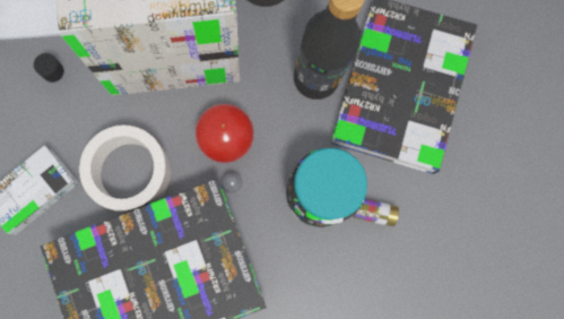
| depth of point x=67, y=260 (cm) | 61.4 |
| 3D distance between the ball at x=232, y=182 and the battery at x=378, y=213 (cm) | 17.9 |
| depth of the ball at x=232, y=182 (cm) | 67.7 |
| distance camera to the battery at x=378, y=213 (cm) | 68.1 |
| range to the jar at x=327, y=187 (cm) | 60.2 |
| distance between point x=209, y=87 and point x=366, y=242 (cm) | 28.0 |
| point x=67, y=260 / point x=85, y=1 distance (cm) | 28.6 |
